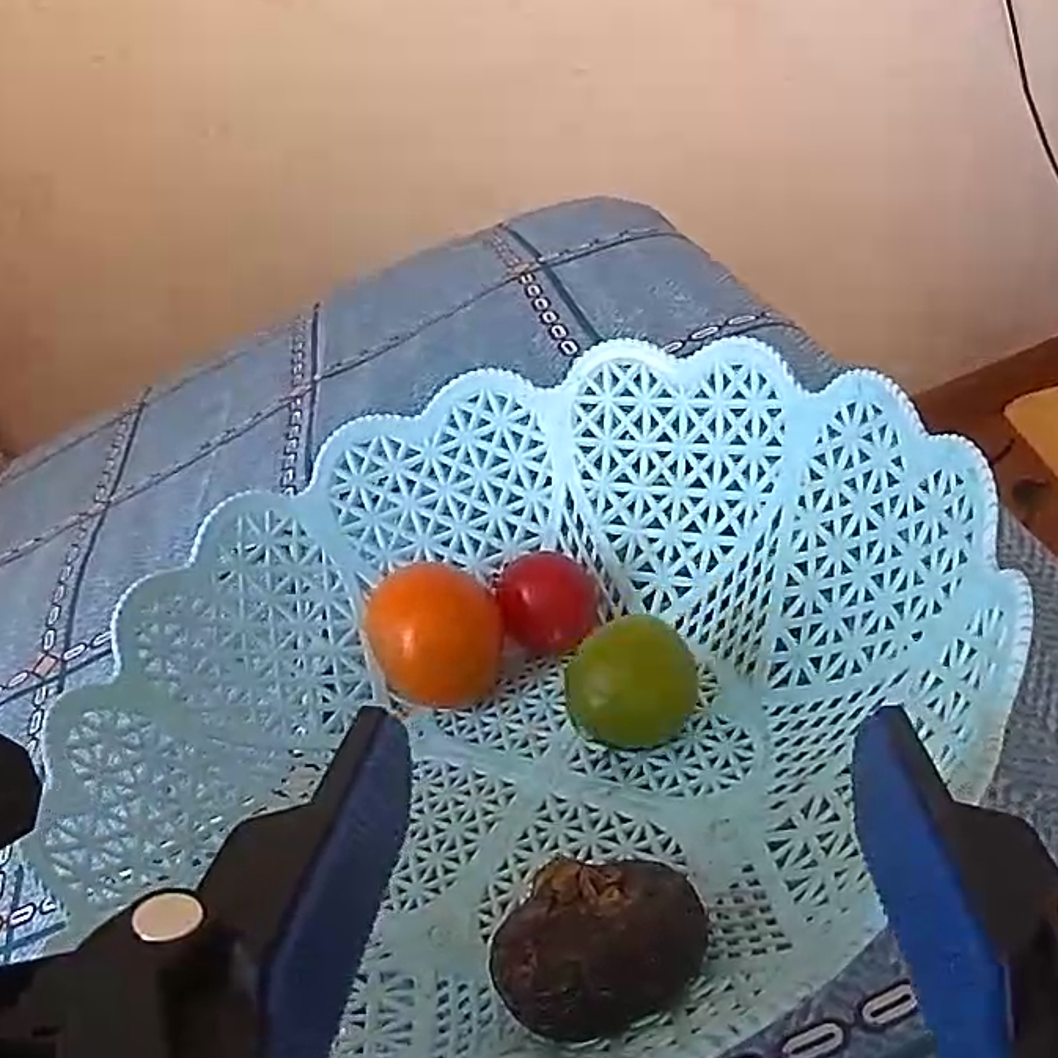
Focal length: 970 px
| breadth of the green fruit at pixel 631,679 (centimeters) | 3 |
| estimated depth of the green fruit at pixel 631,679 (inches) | 8 |
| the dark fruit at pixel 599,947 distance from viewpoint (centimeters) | 15 |
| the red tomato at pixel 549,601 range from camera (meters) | 0.24 |
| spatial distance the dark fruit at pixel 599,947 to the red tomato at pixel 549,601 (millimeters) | 109 |
